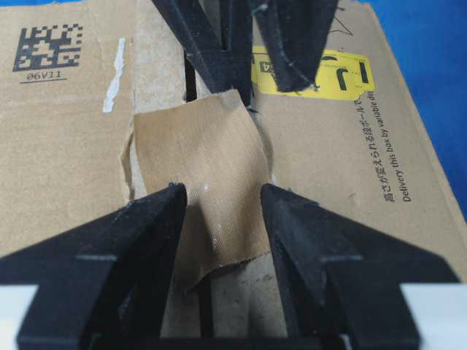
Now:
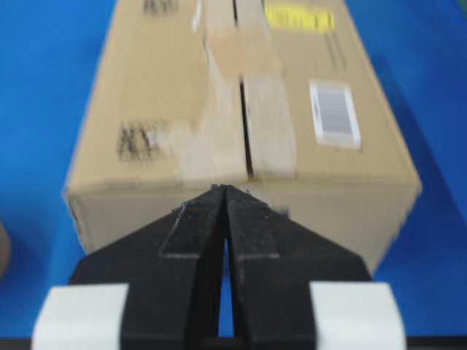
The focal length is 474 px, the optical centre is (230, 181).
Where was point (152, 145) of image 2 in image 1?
out of view
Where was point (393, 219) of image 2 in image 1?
out of view
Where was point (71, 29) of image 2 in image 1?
out of view
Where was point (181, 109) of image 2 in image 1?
out of view
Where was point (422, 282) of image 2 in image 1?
out of view
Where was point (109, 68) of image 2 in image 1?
out of view
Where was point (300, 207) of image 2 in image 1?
out of view
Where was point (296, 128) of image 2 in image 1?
out of view
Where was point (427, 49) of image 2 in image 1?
out of view
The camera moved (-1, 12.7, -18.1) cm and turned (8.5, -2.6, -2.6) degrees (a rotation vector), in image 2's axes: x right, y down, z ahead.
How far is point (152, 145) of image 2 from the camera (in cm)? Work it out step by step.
Match in image 1: out of view, so can't triangulate
Depth ≈ 29.7 cm
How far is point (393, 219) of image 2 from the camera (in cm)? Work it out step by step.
Match in image 1: out of view, so can't triangulate
Depth ≈ 30.9 cm
